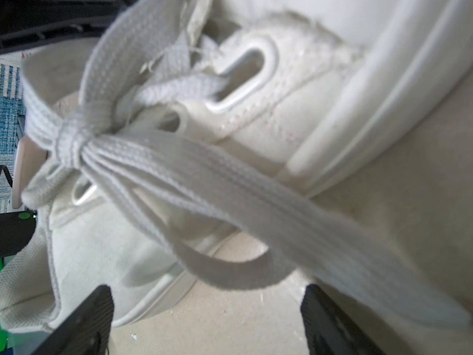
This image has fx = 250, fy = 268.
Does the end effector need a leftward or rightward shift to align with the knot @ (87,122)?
left

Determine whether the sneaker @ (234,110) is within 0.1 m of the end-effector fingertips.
Yes

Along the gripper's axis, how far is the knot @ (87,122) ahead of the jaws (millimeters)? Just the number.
10

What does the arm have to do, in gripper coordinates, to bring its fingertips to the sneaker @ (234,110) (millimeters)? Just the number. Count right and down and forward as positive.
(8, -68, 6)

